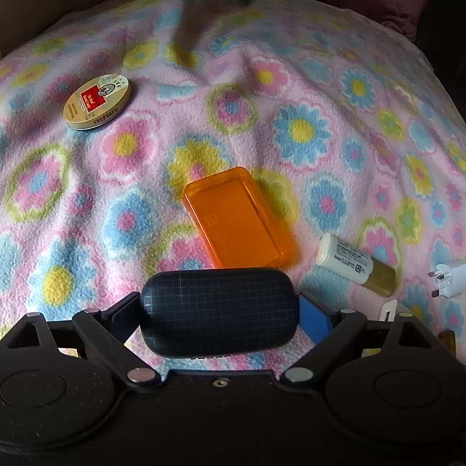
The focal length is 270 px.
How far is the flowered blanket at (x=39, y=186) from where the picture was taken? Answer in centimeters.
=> approximately 19.4 cm
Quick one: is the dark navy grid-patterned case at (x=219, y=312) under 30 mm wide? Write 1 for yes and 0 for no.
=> 0
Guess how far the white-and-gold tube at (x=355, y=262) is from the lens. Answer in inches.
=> approximately 7.9 in
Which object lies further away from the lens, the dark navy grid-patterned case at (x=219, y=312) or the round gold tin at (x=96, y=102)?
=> the round gold tin
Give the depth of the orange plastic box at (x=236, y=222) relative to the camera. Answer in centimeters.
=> approximately 19.8 cm
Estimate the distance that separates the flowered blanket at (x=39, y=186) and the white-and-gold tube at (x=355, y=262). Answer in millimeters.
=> approximately 279 mm
